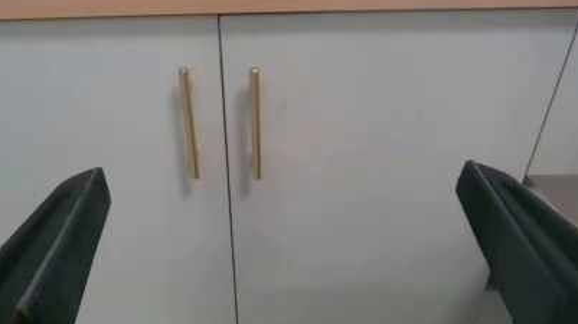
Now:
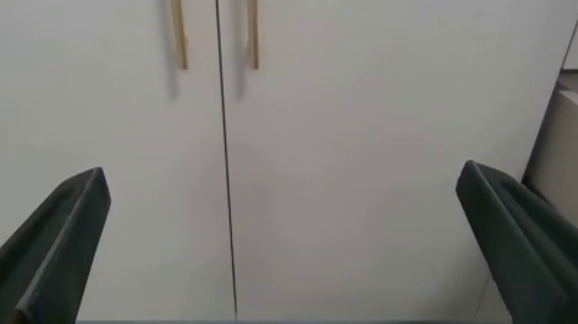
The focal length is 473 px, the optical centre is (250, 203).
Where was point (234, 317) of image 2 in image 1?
out of view
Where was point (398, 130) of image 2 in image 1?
[384, 221]
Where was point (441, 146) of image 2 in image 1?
[423, 233]
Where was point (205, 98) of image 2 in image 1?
[213, 196]
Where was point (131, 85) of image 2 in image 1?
[148, 185]
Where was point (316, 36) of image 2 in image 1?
[311, 149]
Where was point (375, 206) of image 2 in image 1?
[364, 281]
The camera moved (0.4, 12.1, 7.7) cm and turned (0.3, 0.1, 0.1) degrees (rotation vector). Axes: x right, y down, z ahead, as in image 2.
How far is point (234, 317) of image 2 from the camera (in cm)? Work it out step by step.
In image 1: out of view, so can't triangulate
Estimated depth ≈ 79.4 cm
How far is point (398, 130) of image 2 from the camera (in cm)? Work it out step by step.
In image 1: (384, 221)
Lens distortion: small
Without the rotation = (384, 221) rotated by (-0.3, -0.1, -0.1) degrees = (383, 223)
Parallax in y = 223 − 130 = 93 px
Pixels from centre = 223 − 203 = 20 px
Depth = (focal length × move down − pixels from centre × move ahead) / parallax = (473 × 12.1 − 20 × 7.7) / 93 = (5723.3 − 154) / 93 = 5569.3 / 93 = 59.9 cm
